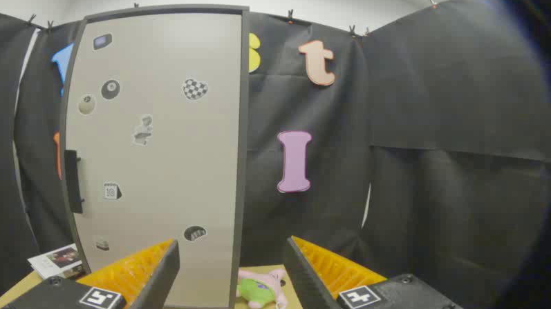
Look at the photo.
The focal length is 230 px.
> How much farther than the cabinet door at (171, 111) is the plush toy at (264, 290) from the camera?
22.8 cm
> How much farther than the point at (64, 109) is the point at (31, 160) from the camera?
30.6 cm
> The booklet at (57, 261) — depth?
41.1 cm
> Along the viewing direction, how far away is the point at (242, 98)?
41.0 cm
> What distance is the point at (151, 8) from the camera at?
34.0 cm
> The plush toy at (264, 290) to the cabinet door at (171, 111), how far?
65.6 cm
